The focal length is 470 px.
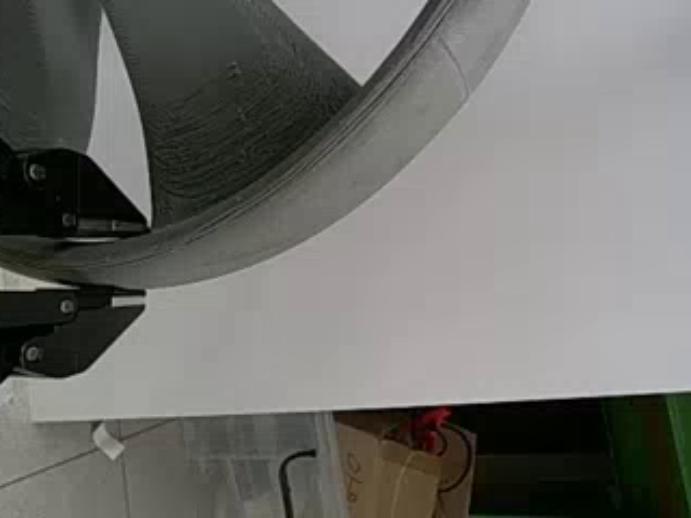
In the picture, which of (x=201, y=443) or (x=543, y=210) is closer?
(x=543, y=210)

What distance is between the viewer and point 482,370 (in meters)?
0.38

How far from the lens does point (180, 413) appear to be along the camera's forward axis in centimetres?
49.2

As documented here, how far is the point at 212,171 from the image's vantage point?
13.8 centimetres

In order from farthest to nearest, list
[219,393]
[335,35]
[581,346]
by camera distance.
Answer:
[219,393] > [335,35] > [581,346]

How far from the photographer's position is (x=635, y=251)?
34.2 cm

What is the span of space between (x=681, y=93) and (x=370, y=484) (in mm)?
660

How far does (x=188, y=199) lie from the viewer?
0.454ft

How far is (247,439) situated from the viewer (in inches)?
31.95

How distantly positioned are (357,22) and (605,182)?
10.11 inches

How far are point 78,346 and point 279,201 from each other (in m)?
0.07

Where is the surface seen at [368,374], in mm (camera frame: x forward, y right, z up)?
(414, 20, -102)

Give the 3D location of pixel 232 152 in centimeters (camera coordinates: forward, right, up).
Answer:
(13.7, -3.4, 3.2)

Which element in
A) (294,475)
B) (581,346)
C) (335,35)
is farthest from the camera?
(294,475)

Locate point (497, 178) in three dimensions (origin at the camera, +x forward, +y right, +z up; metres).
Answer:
(0.379, 0.122, 0.065)

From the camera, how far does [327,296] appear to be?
43.1cm

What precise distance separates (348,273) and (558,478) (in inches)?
44.49

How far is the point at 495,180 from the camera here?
0.38 meters

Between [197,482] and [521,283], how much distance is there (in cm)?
75.8

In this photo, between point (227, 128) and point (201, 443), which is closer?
point (227, 128)

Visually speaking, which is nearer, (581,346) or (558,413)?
(581,346)

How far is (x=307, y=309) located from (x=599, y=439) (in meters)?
1.11

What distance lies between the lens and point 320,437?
741mm
